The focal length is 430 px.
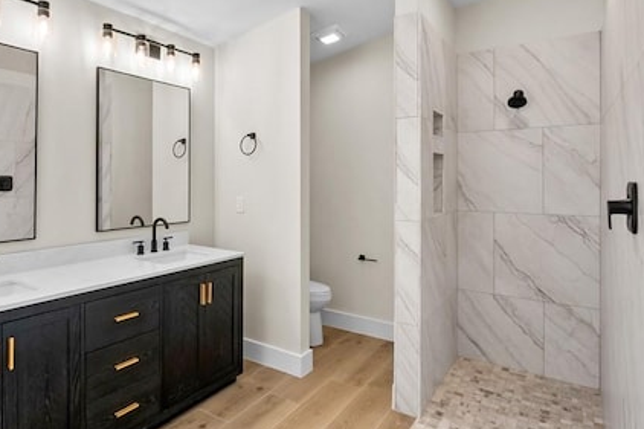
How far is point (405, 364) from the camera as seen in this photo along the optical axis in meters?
2.69

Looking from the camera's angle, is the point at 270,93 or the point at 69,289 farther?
the point at 270,93

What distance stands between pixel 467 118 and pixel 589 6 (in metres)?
1.00

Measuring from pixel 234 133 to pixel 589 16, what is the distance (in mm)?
2562

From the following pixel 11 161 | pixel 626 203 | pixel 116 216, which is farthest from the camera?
pixel 116 216

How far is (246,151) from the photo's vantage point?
320cm

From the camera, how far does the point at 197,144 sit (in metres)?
3.23

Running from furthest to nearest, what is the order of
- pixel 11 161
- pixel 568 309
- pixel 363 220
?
pixel 363 220 → pixel 568 309 → pixel 11 161

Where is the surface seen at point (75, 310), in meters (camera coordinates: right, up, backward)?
(-1.11, -0.43, -1.82)

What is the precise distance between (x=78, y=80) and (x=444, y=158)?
2.46 metres

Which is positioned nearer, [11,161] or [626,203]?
[626,203]

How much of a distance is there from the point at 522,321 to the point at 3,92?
11.9ft

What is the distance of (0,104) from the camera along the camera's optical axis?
6.39 ft

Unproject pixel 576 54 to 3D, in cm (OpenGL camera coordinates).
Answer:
(168, 109, -310)

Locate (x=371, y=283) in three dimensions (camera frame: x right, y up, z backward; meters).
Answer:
(0.40, -0.59, -3.90)

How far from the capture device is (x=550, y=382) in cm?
325

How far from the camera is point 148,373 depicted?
221cm

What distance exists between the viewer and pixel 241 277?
289 cm

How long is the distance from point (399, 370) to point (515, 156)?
1.74 meters

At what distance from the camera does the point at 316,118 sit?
406cm

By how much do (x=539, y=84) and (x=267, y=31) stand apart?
196 centimetres

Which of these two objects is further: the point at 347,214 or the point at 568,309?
the point at 347,214

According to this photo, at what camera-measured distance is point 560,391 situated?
312 centimetres
